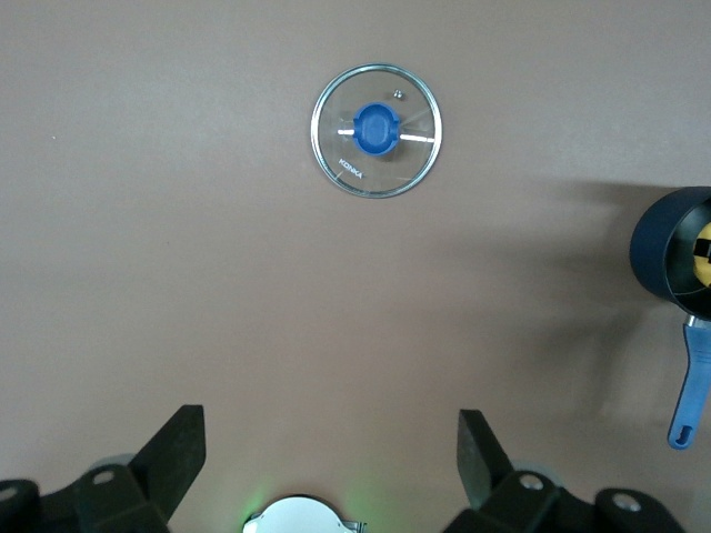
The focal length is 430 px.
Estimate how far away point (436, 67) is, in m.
0.557
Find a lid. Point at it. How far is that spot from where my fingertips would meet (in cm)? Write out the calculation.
Where the fingertips would meet: at (331, 434), depth ~ 16.4 cm
Lid: at (376, 121), depth ~ 52.0 cm
Ahead = object depth - fingertip depth = 52.0 - 16.4 = 35.6 cm
Right of the fingertips ~ 3.1 cm
Down from the fingertips ~ -24.3 cm
Total distance = sqrt(ahead**2 + right**2 + down**2) = sqrt(35.6**2 + 3.1**2 + (-24.3)**2) = 43.2 cm
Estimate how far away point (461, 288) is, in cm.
62.0
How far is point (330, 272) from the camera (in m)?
0.621
